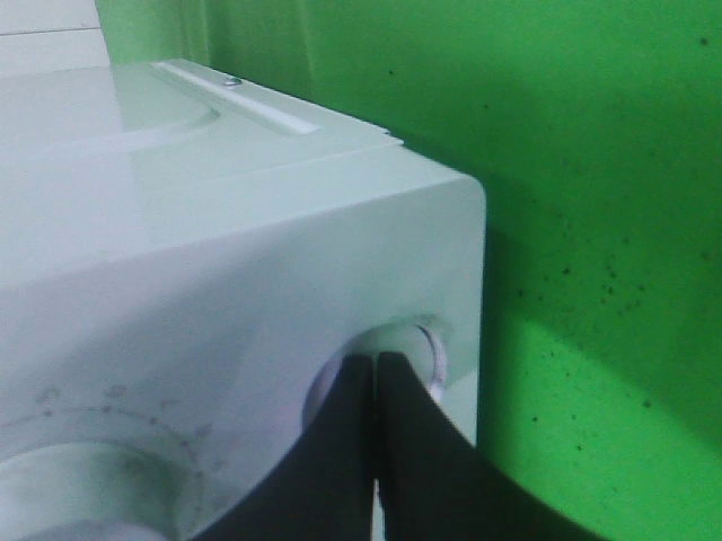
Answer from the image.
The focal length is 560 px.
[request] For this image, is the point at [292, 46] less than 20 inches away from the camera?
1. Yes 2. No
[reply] 1
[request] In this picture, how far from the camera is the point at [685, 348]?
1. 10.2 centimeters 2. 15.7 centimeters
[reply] 1
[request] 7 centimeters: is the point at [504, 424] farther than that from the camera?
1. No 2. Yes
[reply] 2
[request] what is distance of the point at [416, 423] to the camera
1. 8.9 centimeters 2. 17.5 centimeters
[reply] 1
